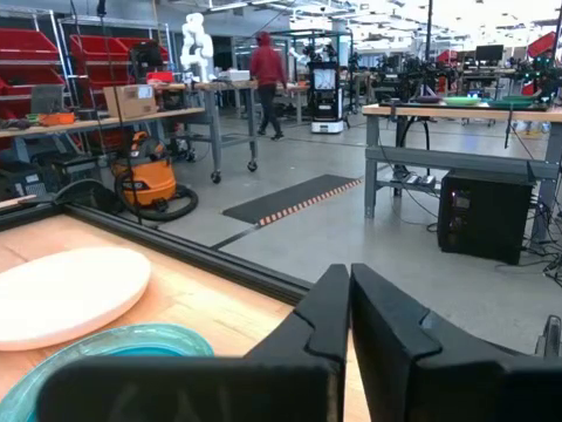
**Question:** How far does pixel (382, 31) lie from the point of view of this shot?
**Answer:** approx. 5.23m

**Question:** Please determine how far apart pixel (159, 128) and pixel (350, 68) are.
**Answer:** approx. 3.09m

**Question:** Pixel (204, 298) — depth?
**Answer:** approx. 0.43m

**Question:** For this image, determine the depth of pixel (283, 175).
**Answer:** approx. 4.22m

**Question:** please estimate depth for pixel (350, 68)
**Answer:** approx. 5.48m

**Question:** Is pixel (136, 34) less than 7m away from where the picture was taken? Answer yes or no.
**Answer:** yes

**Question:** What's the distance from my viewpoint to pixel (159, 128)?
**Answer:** approx. 3.70m

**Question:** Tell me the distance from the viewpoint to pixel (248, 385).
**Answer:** approx. 0.04m

